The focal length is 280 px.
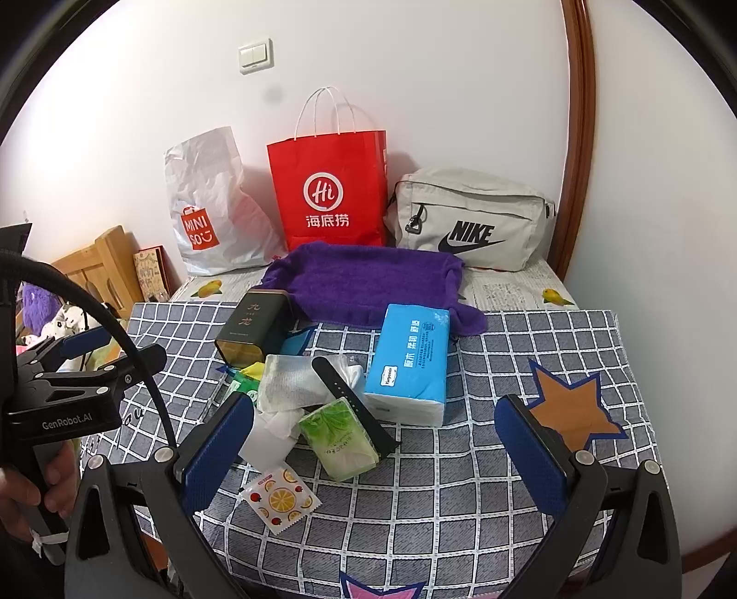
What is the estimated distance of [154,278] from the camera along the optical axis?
2.600 ft

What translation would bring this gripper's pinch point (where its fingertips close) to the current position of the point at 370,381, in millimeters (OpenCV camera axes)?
(-5, 38, 175)

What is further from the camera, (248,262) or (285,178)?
(248,262)

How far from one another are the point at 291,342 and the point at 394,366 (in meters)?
0.193

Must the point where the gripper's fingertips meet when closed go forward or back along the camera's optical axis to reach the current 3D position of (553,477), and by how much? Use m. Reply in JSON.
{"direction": "back", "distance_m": 0.070}

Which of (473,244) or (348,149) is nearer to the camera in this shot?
(348,149)

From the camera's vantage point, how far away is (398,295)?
50.6cm

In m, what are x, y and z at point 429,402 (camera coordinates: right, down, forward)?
(0.057, 0.092, 0.282)

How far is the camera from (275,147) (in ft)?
1.598

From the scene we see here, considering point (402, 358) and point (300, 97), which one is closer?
point (402, 358)

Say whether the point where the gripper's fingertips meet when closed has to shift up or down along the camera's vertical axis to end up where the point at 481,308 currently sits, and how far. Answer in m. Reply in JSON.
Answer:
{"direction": "up", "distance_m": 0.046}

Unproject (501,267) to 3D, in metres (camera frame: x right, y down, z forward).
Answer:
(0.278, -0.100, 0.572)

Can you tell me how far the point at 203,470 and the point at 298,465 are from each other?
0.248 m

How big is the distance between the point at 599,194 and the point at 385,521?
2.595ft

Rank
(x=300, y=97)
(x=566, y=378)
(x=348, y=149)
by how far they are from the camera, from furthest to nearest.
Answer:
1. (x=300, y=97)
2. (x=348, y=149)
3. (x=566, y=378)

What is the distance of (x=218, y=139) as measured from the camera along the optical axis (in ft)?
1.371

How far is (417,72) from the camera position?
1.538 ft

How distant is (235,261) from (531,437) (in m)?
0.640

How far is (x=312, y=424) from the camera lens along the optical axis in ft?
0.859

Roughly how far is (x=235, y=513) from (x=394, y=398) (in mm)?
223

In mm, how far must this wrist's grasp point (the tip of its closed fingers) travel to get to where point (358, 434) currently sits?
152

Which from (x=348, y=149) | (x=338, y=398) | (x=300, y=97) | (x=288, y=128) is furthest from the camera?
(x=288, y=128)

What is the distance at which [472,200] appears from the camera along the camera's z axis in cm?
52.9

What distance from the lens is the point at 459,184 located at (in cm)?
53.1

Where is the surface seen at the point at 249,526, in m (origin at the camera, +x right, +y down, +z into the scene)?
(-0.130, 0.223, 0.213)

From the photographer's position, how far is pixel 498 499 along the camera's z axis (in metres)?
0.222

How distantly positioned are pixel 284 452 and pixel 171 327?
39.1cm
